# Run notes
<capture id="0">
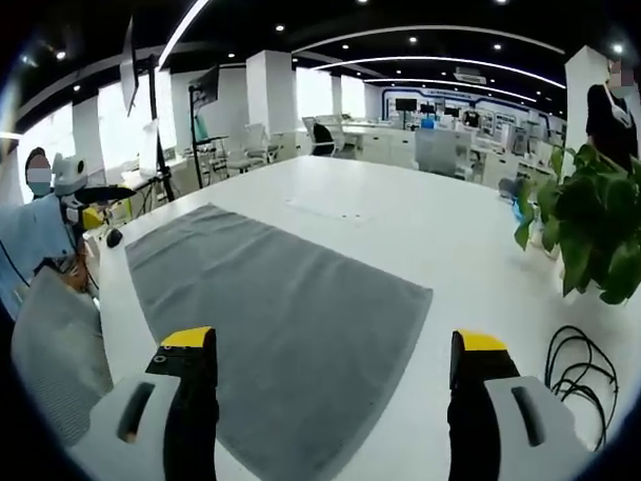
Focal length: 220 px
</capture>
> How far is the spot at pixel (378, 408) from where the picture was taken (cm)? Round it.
About 17cm.
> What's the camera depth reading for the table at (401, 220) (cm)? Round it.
About 50cm.
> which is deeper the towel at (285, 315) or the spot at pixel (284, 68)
The spot at pixel (284, 68).
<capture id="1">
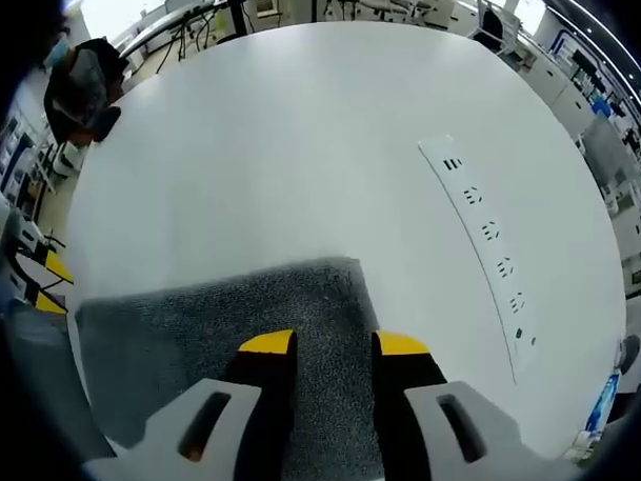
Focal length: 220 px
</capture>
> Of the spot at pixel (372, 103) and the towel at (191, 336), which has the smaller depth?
The towel at (191, 336).
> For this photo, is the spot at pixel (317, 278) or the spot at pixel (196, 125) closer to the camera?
The spot at pixel (317, 278).
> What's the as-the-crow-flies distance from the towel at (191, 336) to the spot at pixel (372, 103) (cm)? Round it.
About 31cm.
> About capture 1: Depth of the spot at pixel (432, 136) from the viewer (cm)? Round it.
About 21cm.
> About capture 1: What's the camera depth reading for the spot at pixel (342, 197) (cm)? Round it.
About 19cm.
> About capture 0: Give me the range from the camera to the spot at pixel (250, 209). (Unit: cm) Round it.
About 62cm.
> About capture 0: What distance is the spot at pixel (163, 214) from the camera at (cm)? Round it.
About 66cm.
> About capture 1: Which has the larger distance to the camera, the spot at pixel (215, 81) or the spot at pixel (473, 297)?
The spot at pixel (215, 81).
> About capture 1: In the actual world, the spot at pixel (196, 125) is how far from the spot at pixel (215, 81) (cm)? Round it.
About 11cm.
